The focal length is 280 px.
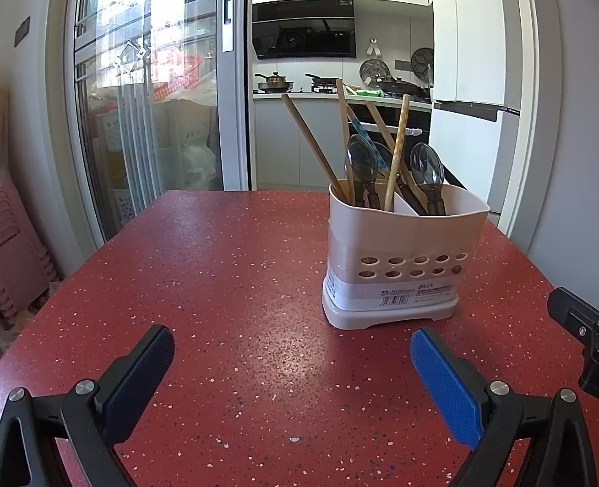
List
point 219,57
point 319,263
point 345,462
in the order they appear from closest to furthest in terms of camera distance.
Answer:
point 345,462
point 319,263
point 219,57

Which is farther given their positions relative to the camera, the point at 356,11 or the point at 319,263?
the point at 356,11

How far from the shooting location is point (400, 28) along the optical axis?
1.73 m

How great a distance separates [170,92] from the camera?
0.63m

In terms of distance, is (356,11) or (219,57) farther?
(356,11)

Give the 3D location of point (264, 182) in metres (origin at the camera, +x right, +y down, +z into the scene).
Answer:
(-0.278, -0.484, 2.184)

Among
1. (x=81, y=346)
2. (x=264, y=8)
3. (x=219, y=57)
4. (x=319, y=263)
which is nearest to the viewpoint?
(x=81, y=346)

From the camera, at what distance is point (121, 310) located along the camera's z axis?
0.28 m

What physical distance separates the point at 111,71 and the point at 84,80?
6.35 inches

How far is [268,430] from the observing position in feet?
0.58

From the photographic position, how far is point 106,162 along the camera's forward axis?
0.79 m

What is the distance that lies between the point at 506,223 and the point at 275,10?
2182 mm

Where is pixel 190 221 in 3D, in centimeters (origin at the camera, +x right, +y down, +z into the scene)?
(-19.7, -3.9, 48.6)

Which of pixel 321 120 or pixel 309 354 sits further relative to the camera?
pixel 321 120

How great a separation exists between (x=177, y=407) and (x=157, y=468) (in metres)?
0.06

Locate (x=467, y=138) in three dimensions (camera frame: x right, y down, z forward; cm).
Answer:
(55.0, -34.2, 75.8)

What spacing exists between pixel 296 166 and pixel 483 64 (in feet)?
5.27

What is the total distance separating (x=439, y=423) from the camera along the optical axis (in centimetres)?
17.2

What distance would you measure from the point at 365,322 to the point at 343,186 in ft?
0.44

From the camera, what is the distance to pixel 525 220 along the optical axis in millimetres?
464

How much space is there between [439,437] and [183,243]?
0.42 m

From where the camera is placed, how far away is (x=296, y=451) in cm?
16.3

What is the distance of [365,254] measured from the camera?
22.9cm
